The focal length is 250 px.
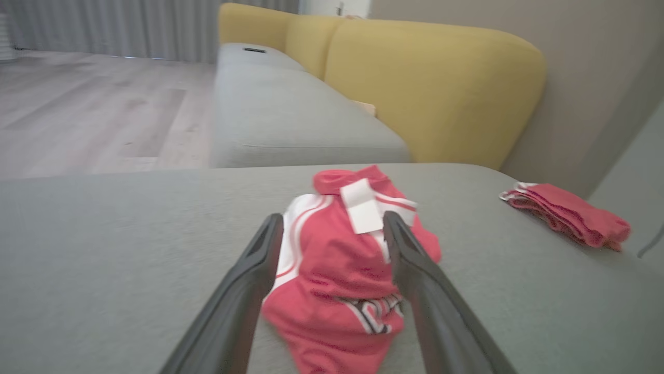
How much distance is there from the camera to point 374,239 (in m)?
0.199

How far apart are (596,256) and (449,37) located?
0.672m

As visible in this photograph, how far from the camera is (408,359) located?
206 mm

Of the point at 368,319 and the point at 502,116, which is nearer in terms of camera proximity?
the point at 368,319

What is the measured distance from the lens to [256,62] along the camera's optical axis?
1433mm

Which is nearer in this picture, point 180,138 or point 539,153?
point 539,153

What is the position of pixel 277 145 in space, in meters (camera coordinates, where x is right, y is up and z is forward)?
(-0.134, 0.130, 0.622)

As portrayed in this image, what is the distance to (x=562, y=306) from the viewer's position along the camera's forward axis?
0.934ft

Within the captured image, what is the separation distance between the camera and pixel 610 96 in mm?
612

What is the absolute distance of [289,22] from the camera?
2.448 meters

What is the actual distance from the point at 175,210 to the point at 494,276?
0.391 meters

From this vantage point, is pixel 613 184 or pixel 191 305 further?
pixel 613 184

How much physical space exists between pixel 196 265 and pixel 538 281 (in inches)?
15.56

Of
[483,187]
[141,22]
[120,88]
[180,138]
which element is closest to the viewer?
[483,187]

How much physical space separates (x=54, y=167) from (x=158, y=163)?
0.371 meters

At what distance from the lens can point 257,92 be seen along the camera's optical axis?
877 millimetres

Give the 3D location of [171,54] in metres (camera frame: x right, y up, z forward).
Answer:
(-1.990, 1.774, 3.045)

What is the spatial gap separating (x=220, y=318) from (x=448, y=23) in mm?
1404

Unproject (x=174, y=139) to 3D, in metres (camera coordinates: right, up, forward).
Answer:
(-0.819, 0.301, 1.292)

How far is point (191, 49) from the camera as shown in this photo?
308.4cm

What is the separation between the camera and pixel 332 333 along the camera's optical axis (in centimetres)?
18.3

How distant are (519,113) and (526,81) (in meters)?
0.094

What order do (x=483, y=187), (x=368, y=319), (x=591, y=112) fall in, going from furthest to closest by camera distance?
1. (x=591, y=112)
2. (x=483, y=187)
3. (x=368, y=319)
